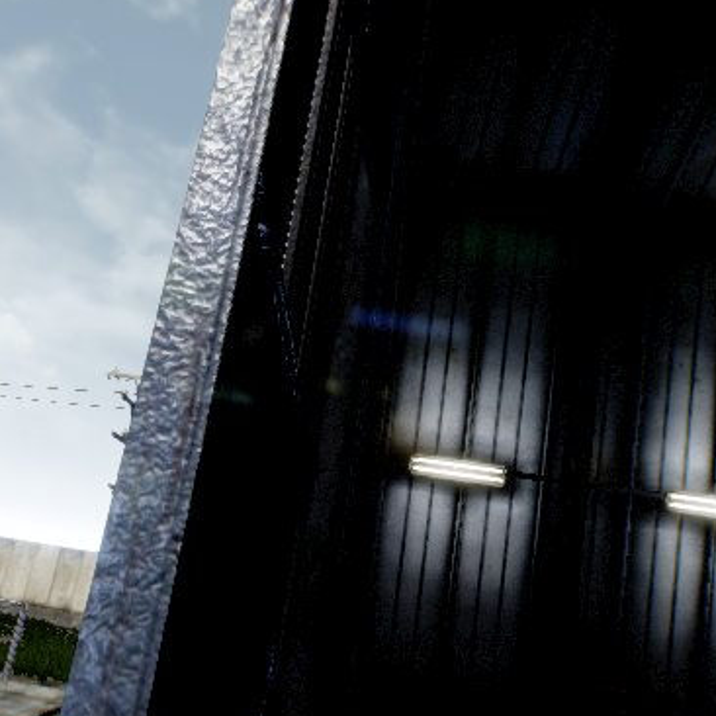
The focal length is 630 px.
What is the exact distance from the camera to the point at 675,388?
12026 millimetres

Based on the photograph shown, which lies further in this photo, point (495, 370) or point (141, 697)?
point (495, 370)

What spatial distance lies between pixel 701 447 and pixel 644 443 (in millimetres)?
978

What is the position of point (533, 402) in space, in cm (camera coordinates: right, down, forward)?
(318, 83, 1196)

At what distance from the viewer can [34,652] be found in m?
20.8

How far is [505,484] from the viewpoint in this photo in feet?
38.7

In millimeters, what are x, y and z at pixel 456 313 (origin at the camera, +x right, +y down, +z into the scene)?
(1818, -820, 12119)

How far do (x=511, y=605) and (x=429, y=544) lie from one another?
1774 mm

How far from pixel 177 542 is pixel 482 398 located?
35.1 ft

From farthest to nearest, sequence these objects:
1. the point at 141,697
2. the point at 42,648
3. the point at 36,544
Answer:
the point at 36,544
the point at 42,648
the point at 141,697

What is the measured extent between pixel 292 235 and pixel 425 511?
863 centimetres

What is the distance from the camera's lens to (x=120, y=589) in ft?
5.19

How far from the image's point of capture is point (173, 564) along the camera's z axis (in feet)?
5.28

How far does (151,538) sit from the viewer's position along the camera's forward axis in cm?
163

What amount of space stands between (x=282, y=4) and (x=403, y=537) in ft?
34.5

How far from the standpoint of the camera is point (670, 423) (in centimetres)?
1195

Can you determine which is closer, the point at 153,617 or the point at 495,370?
the point at 153,617

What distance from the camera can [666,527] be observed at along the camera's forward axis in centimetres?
1174

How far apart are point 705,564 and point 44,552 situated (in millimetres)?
29555

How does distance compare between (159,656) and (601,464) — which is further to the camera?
(601,464)

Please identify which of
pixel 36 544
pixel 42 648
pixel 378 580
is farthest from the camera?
pixel 36 544

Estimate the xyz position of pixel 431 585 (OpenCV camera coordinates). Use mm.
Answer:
(1290, 4169, 11558)

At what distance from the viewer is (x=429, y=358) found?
473 inches
